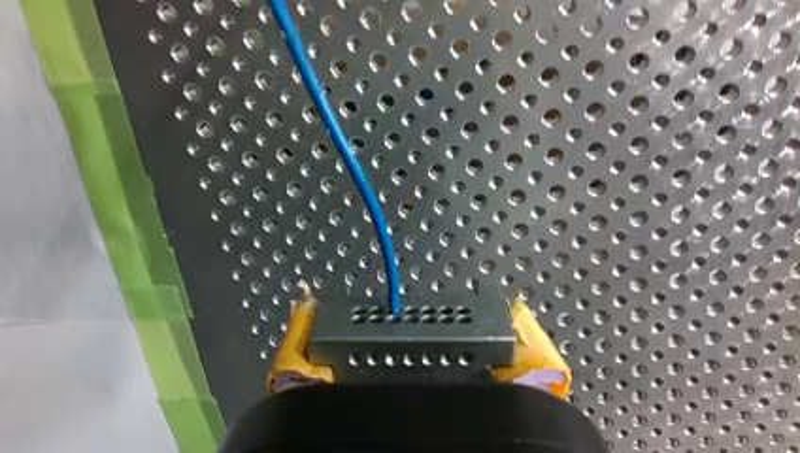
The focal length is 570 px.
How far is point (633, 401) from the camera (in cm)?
35.2
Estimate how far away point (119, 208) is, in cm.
33.7
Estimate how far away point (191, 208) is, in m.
0.33
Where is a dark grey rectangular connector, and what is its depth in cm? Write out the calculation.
Position in the image: (440, 344)
Endpoints: (312, 338), (514, 338)
Span in pixels = 514 - 312 = 202 px
Physical span: about 4.3 cm
Distance from the camera = focal length * physical span / span in pixels = 570 * 4.3 / 202 = 12.1 cm
